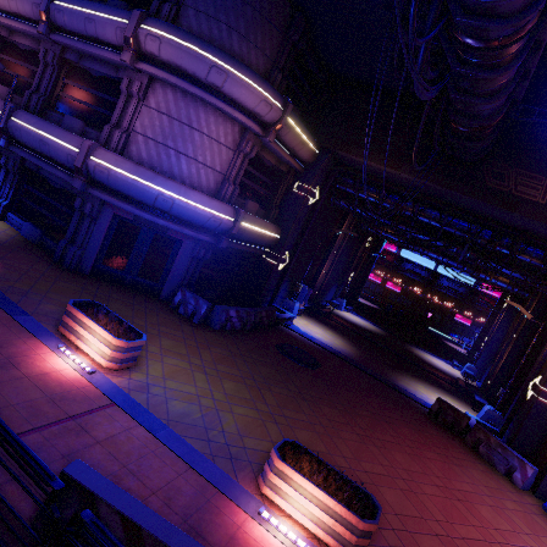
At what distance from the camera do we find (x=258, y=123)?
49.3 ft

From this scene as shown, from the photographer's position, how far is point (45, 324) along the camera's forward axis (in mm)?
10093

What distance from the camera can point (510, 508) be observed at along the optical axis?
12003mm

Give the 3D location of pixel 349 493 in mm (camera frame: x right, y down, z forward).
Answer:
(1414, 4088, 7327)

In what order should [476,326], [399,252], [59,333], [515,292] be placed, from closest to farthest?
[59,333]
[515,292]
[399,252]
[476,326]

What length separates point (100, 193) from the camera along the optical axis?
45.3ft

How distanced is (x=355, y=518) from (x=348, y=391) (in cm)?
887

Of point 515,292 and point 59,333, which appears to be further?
point 515,292

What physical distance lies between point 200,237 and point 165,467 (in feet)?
31.0

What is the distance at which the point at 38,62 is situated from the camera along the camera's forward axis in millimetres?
16764

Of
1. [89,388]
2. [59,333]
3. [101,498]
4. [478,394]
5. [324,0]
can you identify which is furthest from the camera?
[478,394]

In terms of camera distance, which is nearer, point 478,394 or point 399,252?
point 478,394

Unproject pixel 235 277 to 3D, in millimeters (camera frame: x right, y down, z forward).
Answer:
(-2045, 210, 20657)

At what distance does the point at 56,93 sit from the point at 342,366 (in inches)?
678

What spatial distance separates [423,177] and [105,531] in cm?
1731

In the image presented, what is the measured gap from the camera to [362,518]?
7110 mm

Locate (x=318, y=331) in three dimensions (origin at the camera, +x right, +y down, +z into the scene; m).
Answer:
(2.64, 3.44, 23.36)

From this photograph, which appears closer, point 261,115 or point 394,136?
point 261,115

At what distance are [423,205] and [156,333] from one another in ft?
52.0

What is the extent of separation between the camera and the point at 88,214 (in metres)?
14.3

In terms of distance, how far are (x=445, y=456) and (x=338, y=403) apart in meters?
4.01

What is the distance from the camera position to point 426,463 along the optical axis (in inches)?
488

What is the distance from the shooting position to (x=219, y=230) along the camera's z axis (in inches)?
610
